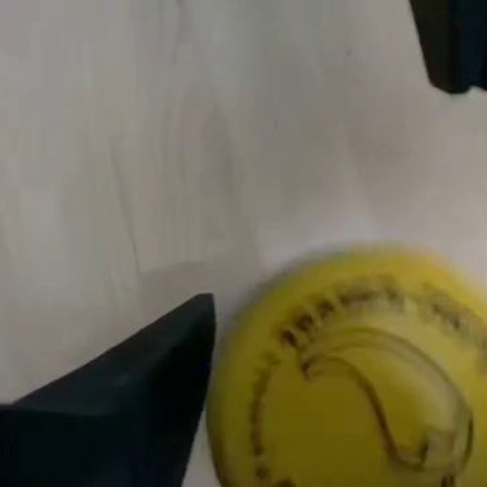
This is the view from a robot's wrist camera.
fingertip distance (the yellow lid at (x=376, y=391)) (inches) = 2.1
